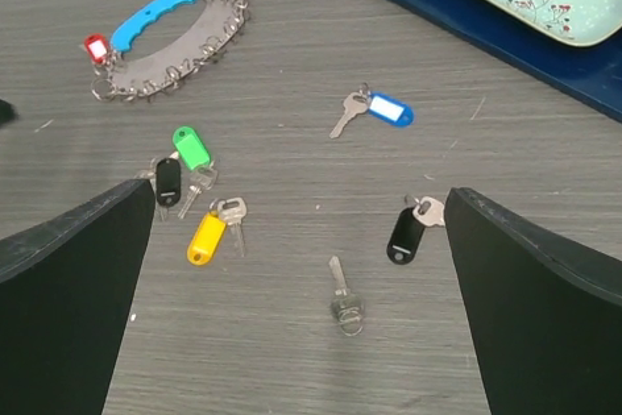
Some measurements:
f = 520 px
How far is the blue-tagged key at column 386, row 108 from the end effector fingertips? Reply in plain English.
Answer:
About 33 centimetres from the blue-tagged key at column 386, row 108.
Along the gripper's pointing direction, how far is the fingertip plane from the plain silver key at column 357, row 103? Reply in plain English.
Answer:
I'd say 25 centimetres.
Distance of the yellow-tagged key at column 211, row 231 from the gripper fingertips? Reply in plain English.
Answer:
About 30 centimetres straight-line.
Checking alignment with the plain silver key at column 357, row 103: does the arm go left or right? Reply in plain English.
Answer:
Right, no doubt.
